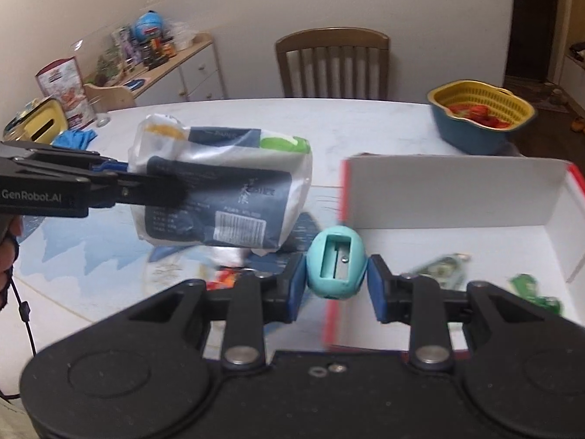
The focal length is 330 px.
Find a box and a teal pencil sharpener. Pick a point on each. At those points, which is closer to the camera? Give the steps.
Box: at (523, 216), depth: about 38.0 cm
Teal pencil sharpener: at (337, 261), depth: about 13.5 cm
Compare the depths: 13.5 < 38.0
Answer: teal pencil sharpener
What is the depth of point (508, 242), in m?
0.376
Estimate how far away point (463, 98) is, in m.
0.592
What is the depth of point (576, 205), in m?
0.306
